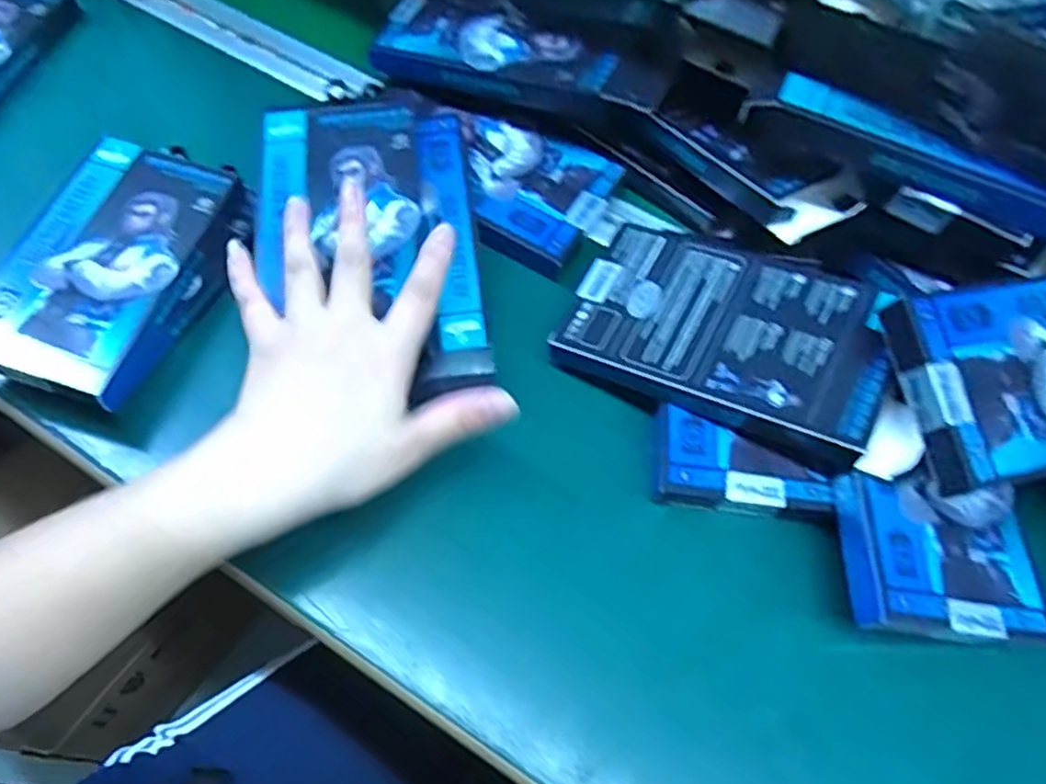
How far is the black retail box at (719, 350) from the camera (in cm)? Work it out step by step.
Edge pixels: (582, 278), (885, 400)
Real size ≈ 17.9 cm
Apparent size = √((885 - 582)² + (400 - 278)²) = 327 px
Focal length ≈ 680 px
Depth = focal length · real size / apparent size = 680 · 17.9 / 327 = 37.2 cm
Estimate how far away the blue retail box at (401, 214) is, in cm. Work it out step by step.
Edge pixels: (412, 102), (414, 406)
Real size ≈ 17.4 cm
Apparent size = √((414 - 412)² + (406 - 102)²) = 304 px
Depth = focal length · real size / apparent size = 680 · 17.4 / 304 = 38.9 cm
